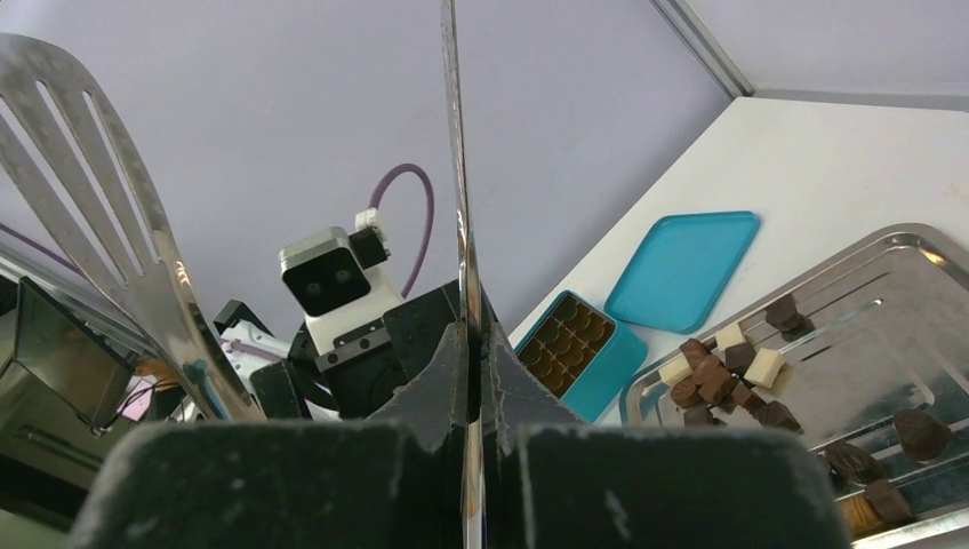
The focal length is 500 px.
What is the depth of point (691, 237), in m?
0.70
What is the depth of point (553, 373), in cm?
69.1
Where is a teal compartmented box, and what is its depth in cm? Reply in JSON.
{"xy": [579, 351], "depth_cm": 67.1}
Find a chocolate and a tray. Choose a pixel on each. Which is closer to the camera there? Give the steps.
Chocolate: at (923, 431), depth ≈ 34.7 cm
Tray: at (879, 363), depth ≈ 40.7 cm
Compare the depths: 34.7 < 40.7
Closer to the camera: chocolate
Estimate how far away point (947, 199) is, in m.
0.45
